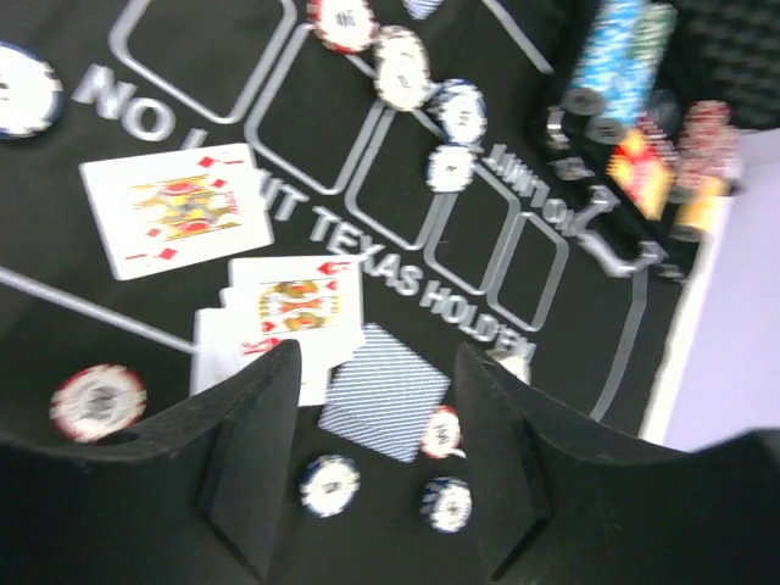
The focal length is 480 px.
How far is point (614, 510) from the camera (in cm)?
5.2
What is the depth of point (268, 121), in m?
0.295
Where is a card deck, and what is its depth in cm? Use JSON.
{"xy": [172, 210], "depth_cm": 26.8}
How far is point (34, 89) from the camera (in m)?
0.216
